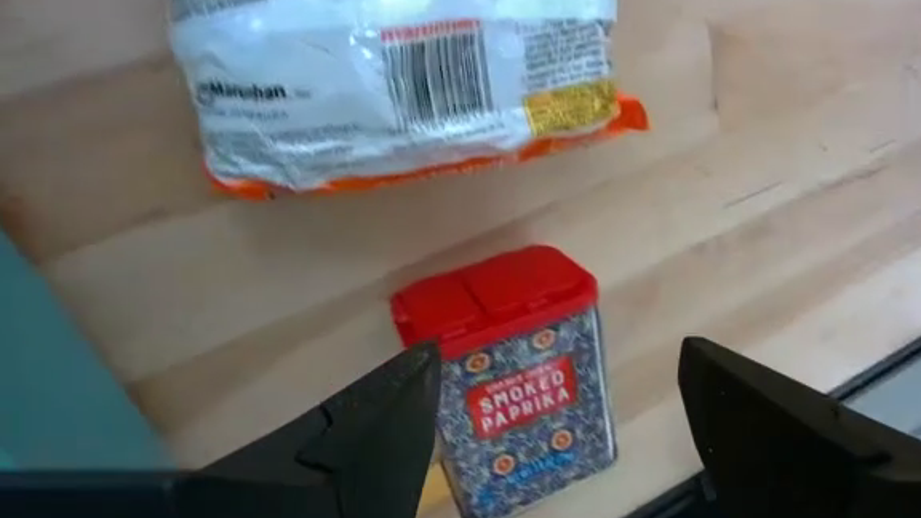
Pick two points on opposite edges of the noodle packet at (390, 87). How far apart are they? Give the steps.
Actual size ≈ 11.8 cm
Edges: (189, 87), (616, 87)
Size in pixels = 616 - 189 = 427 px
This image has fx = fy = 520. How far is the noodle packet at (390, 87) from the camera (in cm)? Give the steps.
Depth = focal length × actual size / size in pixels = 520 × 11.8 / 427 = 14.4 cm
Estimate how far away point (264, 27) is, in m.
0.117
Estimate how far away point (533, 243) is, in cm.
20.6
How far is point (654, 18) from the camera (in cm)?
19.2
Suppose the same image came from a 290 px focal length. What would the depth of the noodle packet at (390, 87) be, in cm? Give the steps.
Depth = focal length × actual size / size in pixels = 290 × 11.8 / 427 = 8.0 cm
